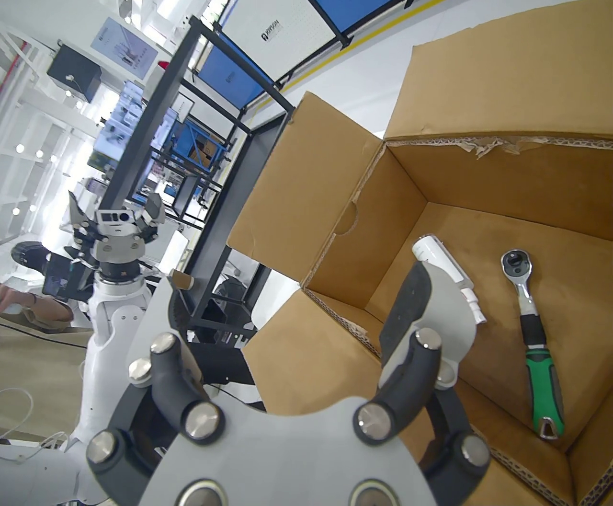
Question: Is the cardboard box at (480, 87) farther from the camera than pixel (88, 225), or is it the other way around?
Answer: pixel (88, 225)

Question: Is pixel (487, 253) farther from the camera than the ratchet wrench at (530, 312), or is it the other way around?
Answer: pixel (487, 253)

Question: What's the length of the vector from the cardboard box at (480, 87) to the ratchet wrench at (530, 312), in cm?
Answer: 24.7 cm

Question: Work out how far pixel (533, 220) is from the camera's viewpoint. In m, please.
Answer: 0.268 m

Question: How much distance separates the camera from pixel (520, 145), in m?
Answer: 0.186 m

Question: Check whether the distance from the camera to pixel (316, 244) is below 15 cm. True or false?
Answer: false

